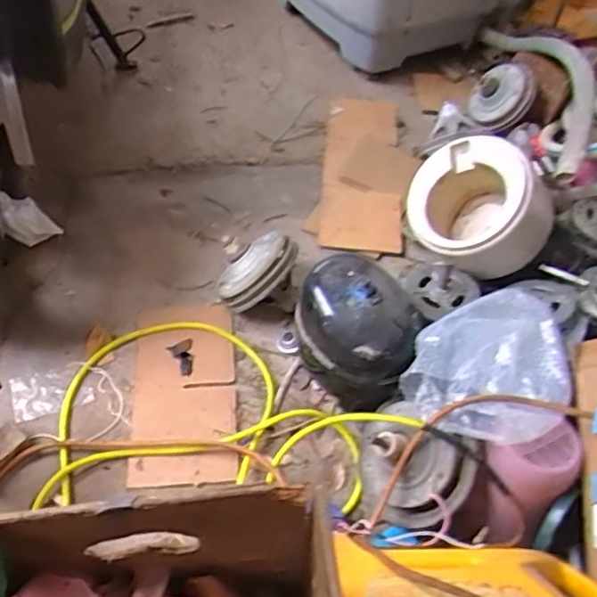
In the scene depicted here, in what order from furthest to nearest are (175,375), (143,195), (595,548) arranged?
(143,195) → (175,375) → (595,548)

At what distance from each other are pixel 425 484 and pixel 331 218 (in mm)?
545

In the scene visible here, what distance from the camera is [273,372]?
3.039 feet

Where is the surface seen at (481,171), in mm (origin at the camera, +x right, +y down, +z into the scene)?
(280, -194, 949)

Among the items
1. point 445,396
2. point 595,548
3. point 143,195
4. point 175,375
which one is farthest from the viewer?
point 143,195

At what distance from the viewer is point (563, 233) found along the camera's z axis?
105.2cm

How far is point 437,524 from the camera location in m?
0.715

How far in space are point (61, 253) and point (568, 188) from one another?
0.910 metres

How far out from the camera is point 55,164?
111.1cm

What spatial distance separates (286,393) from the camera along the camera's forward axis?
90.8cm

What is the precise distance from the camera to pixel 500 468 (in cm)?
70.3

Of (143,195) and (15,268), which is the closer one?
(15,268)

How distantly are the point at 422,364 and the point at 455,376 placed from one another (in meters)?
0.044

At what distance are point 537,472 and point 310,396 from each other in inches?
12.92

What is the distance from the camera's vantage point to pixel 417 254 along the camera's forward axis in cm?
109.6

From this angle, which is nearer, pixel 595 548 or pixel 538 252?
pixel 595 548

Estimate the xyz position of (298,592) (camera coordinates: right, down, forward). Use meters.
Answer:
(0.000, 0.266, 0.563)

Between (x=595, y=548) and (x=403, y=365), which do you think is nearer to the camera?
(x=595, y=548)

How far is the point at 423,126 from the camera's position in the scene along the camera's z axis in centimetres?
139.6

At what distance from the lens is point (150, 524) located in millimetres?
441

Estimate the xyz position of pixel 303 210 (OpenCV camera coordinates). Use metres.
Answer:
(0.009, -0.164, 1.163)

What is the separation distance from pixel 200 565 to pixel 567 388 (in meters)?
0.483

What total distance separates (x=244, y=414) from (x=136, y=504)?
45.9cm
